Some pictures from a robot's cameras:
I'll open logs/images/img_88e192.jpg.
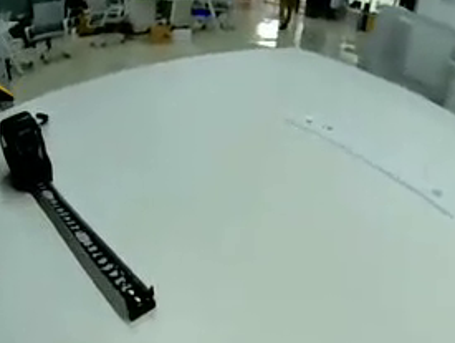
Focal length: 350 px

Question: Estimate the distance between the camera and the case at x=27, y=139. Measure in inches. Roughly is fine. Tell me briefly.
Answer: It's about 15 inches away.

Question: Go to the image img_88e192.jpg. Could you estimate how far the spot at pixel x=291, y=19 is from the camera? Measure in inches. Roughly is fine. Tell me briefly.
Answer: Estimated at 214 inches.

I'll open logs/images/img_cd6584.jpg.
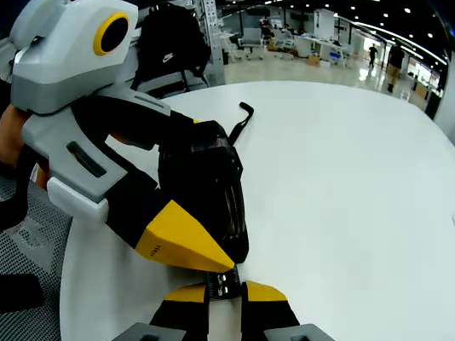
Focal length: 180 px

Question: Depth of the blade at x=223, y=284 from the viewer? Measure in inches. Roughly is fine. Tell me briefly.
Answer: Close to 4 inches.

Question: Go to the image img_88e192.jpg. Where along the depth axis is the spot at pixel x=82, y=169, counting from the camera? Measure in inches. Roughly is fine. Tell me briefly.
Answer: The depth is 16 inches.

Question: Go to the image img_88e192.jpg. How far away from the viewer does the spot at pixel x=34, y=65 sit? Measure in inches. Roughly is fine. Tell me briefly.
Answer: The depth is 142 inches.

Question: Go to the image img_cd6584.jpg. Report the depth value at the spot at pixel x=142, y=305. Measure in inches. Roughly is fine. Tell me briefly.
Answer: The spot at pixel x=142, y=305 sits about 4 inches away.

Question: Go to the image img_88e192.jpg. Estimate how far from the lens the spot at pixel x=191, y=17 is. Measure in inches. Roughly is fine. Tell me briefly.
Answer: 176 inches.

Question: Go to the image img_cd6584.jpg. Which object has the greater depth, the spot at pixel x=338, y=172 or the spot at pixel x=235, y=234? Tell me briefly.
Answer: The spot at pixel x=338, y=172, I'd say.

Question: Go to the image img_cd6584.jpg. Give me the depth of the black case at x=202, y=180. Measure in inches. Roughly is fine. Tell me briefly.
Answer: Close to 3 inches.

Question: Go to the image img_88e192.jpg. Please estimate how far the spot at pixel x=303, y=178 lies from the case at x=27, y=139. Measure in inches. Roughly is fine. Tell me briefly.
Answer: They're about 13 inches apart.

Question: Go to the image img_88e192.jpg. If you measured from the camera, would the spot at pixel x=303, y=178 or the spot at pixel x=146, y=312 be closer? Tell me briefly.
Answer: That would be the spot at pixel x=146, y=312.

